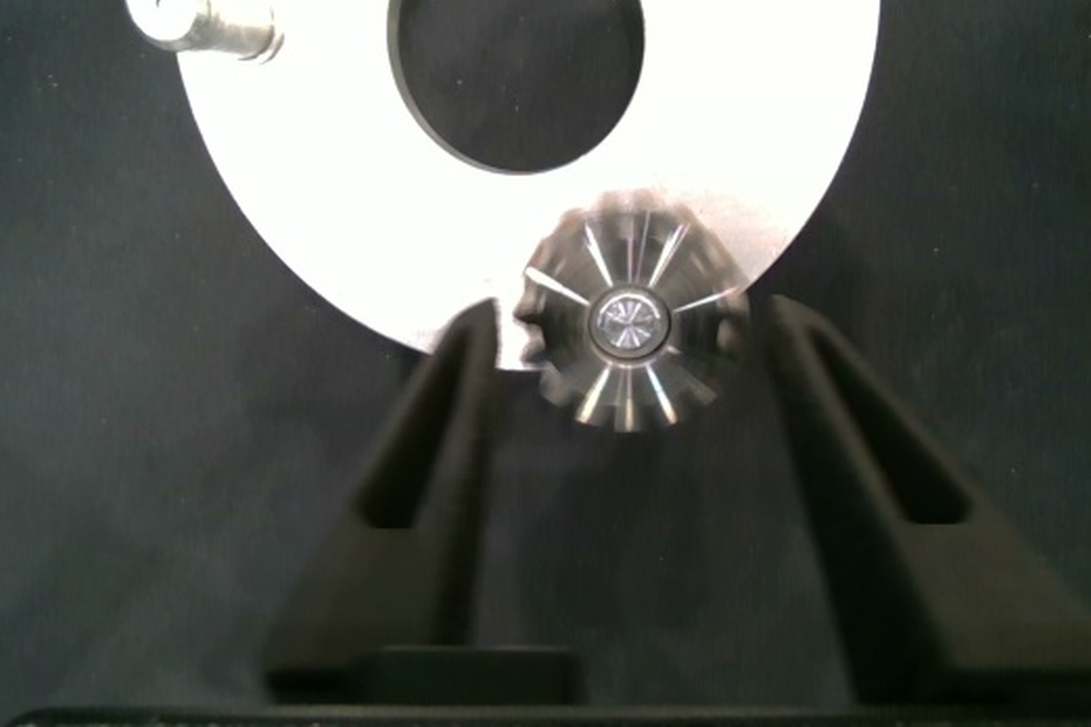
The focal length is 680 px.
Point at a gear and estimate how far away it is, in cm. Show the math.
Position in the image: (628, 324)
Endpoints: (548, 397), (712, 234)
Span in pixels = sqrt((712 - 548)**2 + (397 - 234)**2) = 231 px
Real span ~ 4.1 cm
Distance = focal length * real span / span in pixels = 680 * 4.1 / 231 = 12.1 cm
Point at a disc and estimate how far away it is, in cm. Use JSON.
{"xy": [312, 163], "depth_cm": 14.2}
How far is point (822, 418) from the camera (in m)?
0.094
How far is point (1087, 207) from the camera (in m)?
0.140
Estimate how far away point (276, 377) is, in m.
0.168
